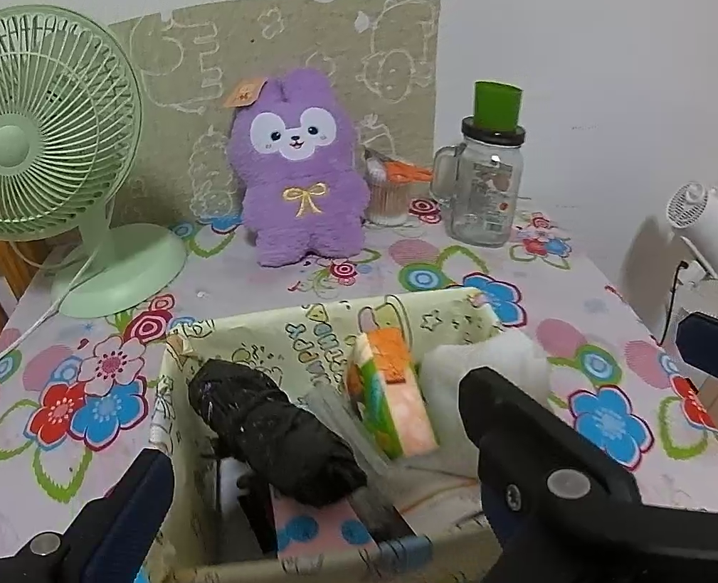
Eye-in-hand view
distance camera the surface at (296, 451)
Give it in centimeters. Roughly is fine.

18 cm, roughly.

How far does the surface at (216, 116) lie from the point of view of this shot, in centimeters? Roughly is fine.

49 cm from the camera.

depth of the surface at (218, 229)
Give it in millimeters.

538 mm, roughly.

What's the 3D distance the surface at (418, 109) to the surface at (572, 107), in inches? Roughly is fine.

I get 10 in.

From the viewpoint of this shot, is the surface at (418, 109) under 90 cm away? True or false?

True.

